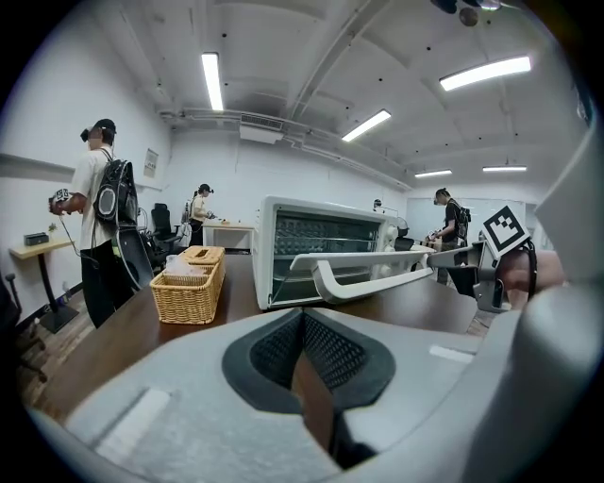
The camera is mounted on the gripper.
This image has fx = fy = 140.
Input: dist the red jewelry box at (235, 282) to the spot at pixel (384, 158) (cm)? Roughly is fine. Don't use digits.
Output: Red jewelry box not found
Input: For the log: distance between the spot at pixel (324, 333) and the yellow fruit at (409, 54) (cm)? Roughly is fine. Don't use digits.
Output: Can't see any yellow fruit
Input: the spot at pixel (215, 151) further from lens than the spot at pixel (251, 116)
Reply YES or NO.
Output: YES
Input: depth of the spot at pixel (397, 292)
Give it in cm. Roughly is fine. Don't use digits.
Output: Forty-six centimetres
